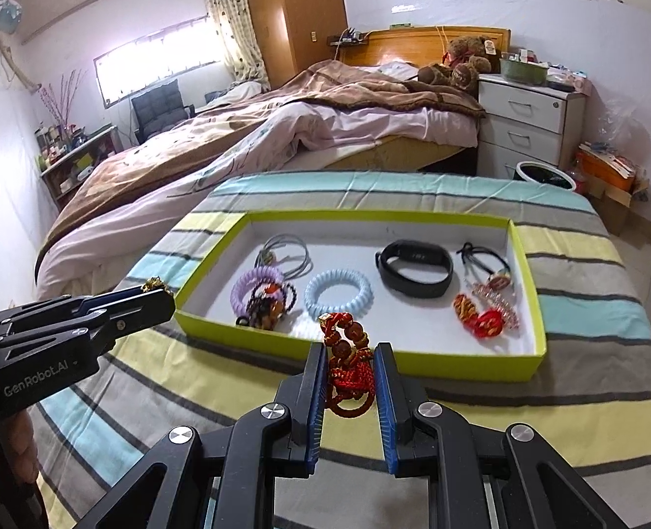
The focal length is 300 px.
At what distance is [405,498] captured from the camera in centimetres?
12.5

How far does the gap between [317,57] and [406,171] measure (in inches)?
89.15

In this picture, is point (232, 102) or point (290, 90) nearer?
point (290, 90)

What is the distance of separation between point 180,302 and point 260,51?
2.936 metres

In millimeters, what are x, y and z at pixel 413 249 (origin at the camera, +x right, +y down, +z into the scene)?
(76, -14, 256)

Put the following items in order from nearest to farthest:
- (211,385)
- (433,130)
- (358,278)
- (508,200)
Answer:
1. (211,385)
2. (358,278)
3. (508,200)
4. (433,130)

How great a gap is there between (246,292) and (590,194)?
1428 millimetres

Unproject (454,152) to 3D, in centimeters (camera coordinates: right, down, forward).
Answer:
(53.4, -47.9, 113.3)

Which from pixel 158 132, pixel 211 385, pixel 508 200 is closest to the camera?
pixel 211 385

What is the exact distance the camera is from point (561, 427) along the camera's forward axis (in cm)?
12.6

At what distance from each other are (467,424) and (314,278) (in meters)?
0.200

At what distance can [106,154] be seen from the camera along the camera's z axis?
186.8 centimetres

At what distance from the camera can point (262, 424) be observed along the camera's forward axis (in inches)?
2.75

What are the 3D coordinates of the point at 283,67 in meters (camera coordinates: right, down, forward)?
(-0.386, -1.671, 2.162)

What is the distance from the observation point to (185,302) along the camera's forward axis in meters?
0.247

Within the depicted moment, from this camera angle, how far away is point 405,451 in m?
0.065

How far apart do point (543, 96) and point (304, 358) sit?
1.198 meters

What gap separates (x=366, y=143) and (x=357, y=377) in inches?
36.47

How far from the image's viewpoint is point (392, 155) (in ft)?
3.221

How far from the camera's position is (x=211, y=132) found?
1240mm

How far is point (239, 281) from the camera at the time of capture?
274mm

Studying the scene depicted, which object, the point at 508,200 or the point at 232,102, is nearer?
the point at 508,200

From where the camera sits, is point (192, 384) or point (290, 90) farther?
point (290, 90)
